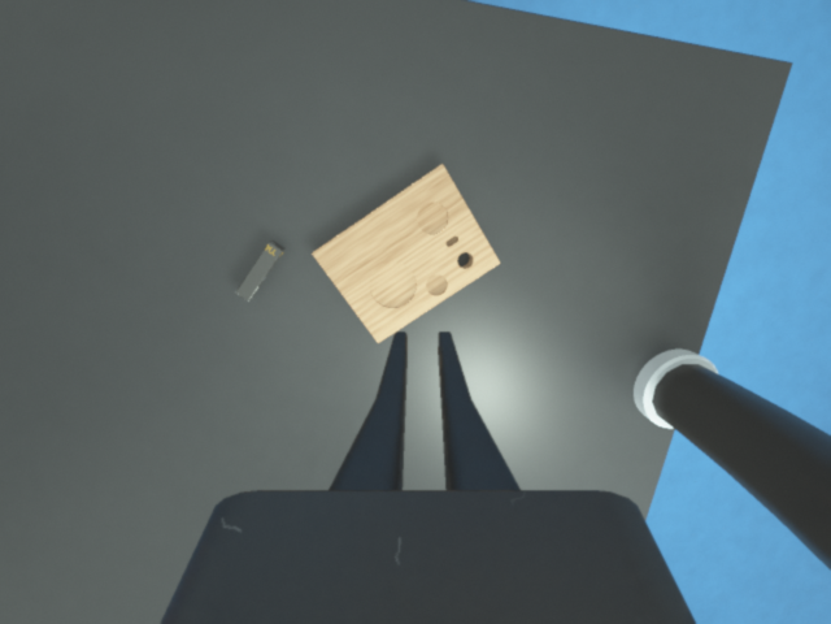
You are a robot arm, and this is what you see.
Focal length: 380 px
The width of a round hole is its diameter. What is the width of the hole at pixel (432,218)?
3 centimeters
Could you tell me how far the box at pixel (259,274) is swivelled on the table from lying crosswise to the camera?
53 degrees
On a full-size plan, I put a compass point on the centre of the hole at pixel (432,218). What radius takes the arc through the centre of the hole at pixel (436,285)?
6 centimeters
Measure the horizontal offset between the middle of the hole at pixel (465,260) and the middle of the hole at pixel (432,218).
5 centimeters
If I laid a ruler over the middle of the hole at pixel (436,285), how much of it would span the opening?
2 centimeters
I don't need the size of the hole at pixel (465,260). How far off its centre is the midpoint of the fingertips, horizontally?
7 centimeters
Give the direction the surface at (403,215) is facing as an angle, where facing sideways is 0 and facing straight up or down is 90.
90 degrees
